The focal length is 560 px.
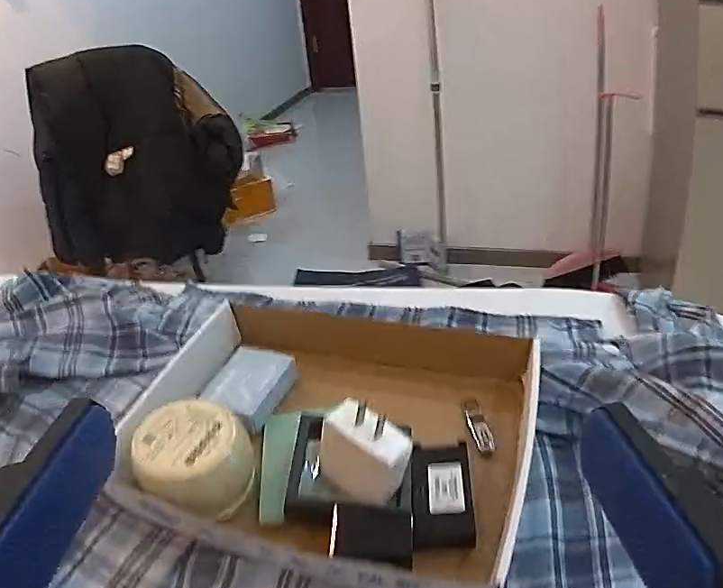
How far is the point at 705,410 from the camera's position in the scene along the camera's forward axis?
0.954ft

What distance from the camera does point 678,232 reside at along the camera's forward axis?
1218 millimetres

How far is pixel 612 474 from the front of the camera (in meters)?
0.092

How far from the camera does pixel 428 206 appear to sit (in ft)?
6.086

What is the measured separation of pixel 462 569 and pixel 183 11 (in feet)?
10.318

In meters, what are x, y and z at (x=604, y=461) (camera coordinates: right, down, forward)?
(0.046, 0.033, 0.096)

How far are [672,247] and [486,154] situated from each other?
674mm

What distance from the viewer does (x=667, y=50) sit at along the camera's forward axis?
47.91 inches

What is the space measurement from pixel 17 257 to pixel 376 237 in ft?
4.578

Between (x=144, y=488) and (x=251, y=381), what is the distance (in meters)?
0.118

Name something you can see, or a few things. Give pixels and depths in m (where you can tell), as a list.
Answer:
- white plug [366,450]: 0.277 m
- green card [276,470]

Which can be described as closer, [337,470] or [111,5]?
[337,470]

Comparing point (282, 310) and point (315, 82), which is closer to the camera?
point (282, 310)

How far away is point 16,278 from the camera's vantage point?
1.687ft

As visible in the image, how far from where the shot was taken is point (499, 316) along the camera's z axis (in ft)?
1.514

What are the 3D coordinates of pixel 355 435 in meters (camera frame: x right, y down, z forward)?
(-0.003, 0.073, 0.282)

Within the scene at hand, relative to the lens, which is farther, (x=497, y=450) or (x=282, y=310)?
(x=282, y=310)

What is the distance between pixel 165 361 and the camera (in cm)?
44.7
